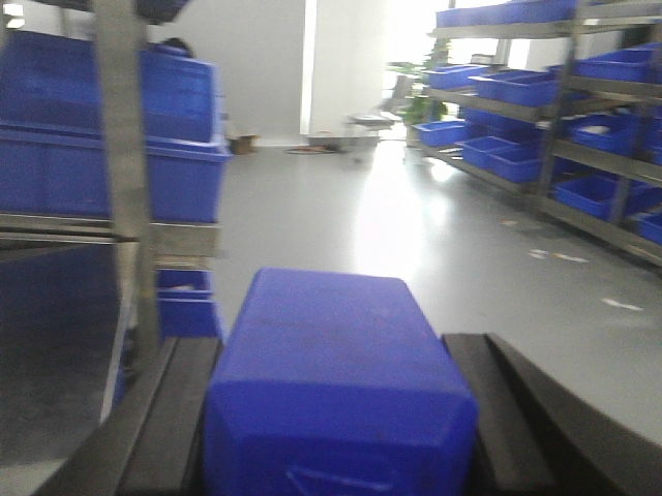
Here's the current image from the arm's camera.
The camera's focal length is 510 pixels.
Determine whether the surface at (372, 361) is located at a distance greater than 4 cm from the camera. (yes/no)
Yes.
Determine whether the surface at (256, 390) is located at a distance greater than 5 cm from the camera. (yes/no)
Yes.
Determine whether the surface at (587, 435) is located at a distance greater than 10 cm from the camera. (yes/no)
No.
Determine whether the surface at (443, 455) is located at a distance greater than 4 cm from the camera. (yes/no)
Yes.
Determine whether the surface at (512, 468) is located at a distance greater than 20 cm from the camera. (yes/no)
No.
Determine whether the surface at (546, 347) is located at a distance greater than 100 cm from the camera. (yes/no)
Yes.
